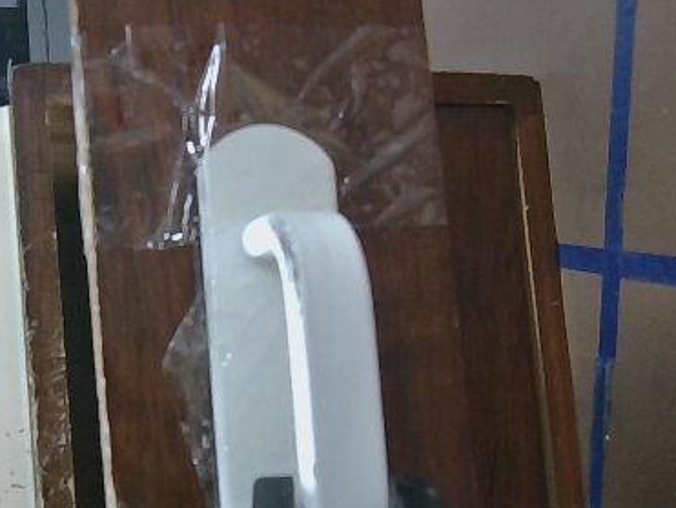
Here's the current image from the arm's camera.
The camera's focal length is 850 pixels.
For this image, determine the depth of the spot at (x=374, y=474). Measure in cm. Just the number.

14.2

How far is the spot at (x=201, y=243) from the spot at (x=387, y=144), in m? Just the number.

0.047

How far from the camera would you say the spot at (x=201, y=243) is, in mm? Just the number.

180

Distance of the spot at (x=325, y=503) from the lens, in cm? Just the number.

13.9

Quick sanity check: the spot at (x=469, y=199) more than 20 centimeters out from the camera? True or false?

True.

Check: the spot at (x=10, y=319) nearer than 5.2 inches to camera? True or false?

False.

